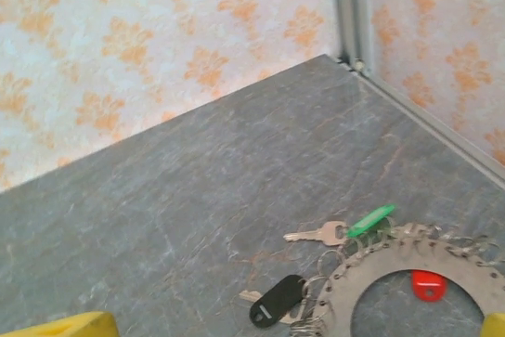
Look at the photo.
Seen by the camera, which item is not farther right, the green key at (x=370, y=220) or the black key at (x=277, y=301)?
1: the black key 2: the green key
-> 1: the black key
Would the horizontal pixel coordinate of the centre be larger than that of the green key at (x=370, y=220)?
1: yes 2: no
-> 2: no
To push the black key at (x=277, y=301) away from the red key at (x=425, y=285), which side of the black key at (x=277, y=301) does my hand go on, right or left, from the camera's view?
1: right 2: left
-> 1: right
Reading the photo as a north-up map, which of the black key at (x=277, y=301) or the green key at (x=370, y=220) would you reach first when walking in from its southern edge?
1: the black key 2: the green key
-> 1: the black key
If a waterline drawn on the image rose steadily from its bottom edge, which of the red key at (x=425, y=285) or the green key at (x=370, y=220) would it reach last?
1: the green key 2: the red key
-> 1: the green key
